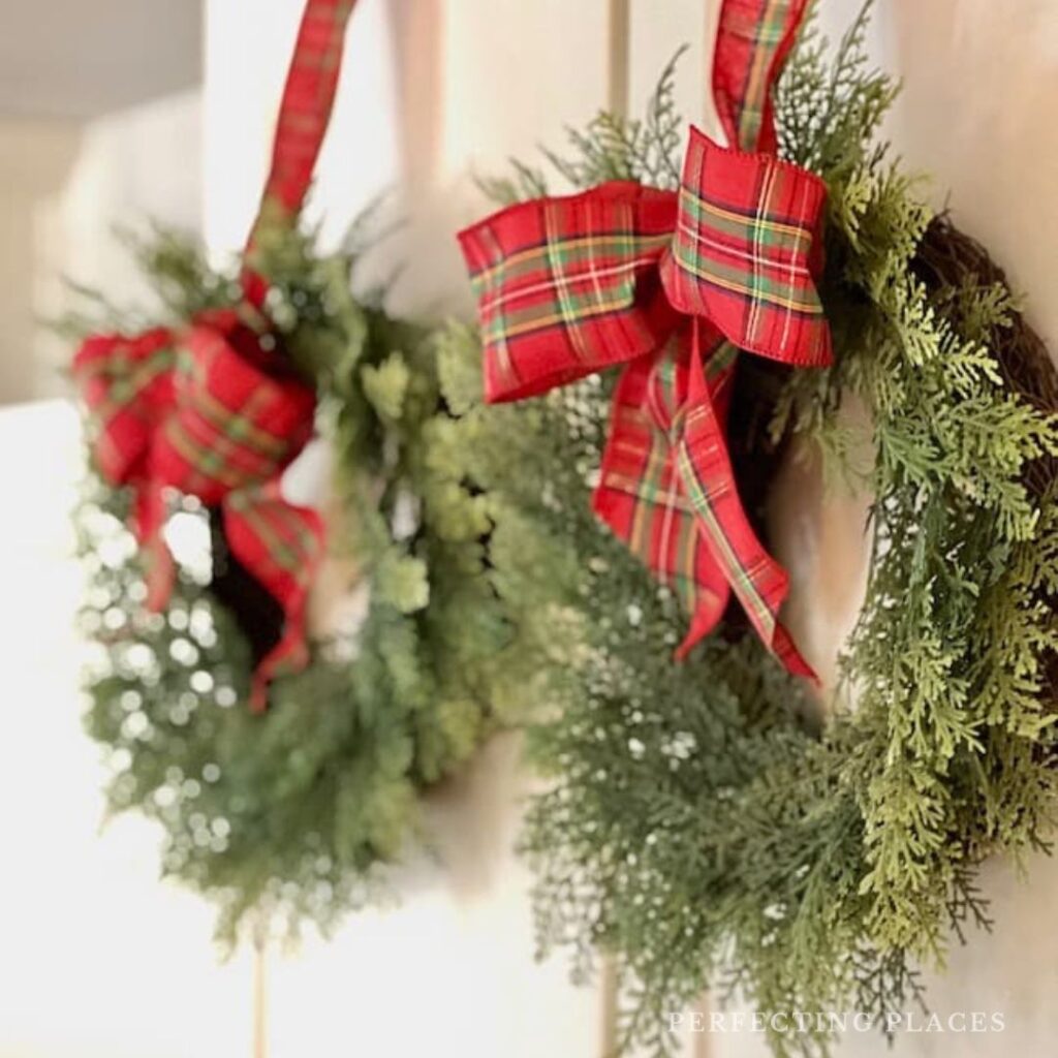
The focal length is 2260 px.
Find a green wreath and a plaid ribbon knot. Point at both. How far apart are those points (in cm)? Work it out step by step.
Green wreath: pixel (359, 682), depth: about 107.0 cm
Plaid ribbon knot: pixel (210, 454), depth: about 105.2 cm
Offset across the image: about 12.7 cm
Depth offset = 107.0 - 105.2 = 1.8 cm
Distance = sqrt(offset across the image^2 + depth offset^2) = sqrt(12.7^2 + 1.8^2) = 12.8 cm
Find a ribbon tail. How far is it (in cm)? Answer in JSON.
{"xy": [730, 518], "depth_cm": 86.0}
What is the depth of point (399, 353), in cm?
104.5
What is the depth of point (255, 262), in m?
1.07
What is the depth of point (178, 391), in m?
1.05
